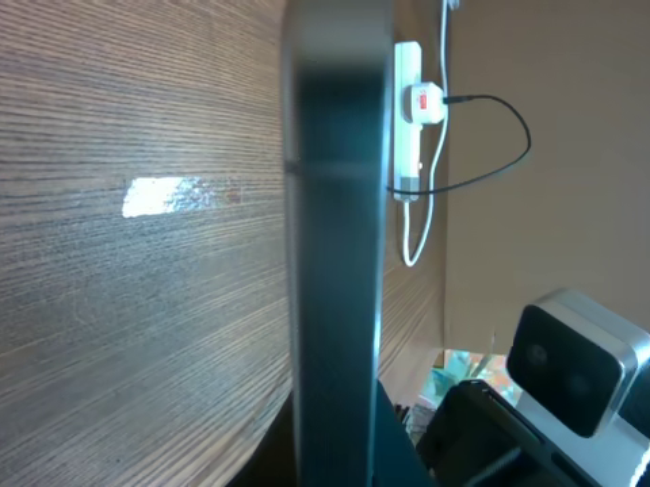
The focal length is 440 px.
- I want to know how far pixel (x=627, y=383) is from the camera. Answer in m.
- 0.148 m
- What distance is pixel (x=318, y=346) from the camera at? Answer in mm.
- 55 mm
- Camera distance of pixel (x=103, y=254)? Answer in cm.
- 19.3 cm
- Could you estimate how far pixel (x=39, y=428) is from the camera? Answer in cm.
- 17.1 cm
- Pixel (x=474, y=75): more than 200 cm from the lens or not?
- no
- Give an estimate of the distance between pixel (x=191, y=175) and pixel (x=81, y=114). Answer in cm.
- 6.6 cm
